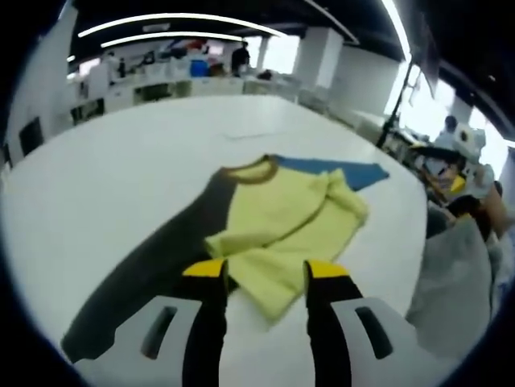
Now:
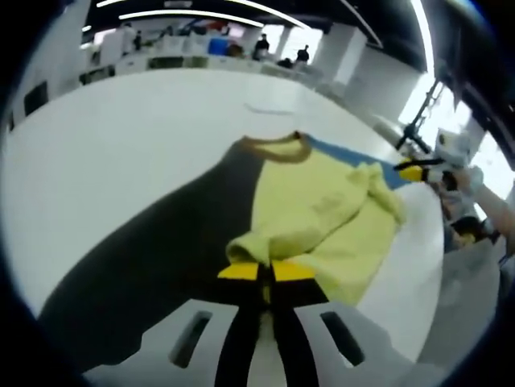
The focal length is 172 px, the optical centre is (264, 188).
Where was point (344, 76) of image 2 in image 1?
[325, 79]
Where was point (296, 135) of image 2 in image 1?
[265, 157]
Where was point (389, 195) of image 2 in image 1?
[349, 196]
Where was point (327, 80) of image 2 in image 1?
[308, 85]
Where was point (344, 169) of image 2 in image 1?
[307, 180]
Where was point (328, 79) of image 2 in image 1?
[310, 84]
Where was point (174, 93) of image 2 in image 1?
[162, 132]
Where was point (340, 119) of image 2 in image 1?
[315, 129]
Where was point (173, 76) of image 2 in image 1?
[159, 111]
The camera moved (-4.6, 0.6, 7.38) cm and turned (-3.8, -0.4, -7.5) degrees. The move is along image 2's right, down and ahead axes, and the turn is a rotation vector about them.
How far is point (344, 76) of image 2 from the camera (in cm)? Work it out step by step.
In image 1: (325, 79)
Lens distortion: too large to triangulate
Depth ≈ 330.4 cm
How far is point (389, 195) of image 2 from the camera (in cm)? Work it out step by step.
In image 1: (349, 196)
Lens distortion: too large to triangulate
Depth ≈ 23.5 cm
